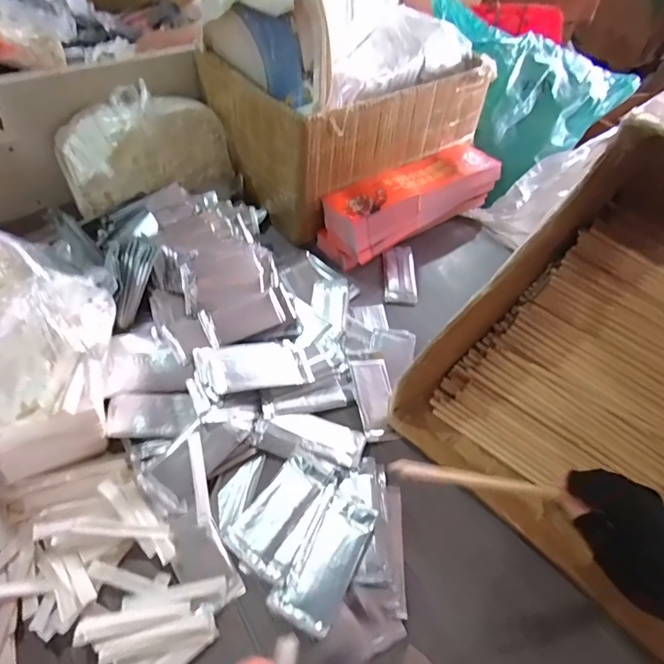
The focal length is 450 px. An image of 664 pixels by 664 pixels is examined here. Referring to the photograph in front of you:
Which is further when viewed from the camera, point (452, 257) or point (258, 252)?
point (452, 257)

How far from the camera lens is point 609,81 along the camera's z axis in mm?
1048

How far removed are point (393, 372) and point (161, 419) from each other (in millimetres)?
285

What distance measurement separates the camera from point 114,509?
1.456 feet

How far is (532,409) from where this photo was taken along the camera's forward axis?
0.53 m

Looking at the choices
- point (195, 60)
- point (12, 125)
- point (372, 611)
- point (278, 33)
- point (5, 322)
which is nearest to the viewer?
point (372, 611)

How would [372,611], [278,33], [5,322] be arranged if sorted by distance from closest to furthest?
[372,611], [5,322], [278,33]

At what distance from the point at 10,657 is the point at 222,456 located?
23.4 cm

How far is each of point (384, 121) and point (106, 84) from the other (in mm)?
443

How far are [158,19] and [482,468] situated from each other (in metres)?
1.44

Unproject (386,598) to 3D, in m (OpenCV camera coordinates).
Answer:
(0.051, 0.248, 0.420)

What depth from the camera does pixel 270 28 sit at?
1.930 feet

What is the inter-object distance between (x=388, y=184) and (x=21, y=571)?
65.7 centimetres

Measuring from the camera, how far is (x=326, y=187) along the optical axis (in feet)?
2.23

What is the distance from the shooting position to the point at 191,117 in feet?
2.33

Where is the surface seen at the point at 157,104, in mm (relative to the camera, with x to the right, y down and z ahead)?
(-272, -354, 701)

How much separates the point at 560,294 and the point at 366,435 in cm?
30.1

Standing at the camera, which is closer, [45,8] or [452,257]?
[452,257]

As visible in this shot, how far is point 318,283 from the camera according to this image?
0.66 metres

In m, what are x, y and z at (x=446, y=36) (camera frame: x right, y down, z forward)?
(0.187, -0.482, 0.734)

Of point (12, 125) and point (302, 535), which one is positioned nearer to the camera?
point (302, 535)

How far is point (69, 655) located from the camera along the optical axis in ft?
1.27

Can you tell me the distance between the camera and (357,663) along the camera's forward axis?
0.39 m
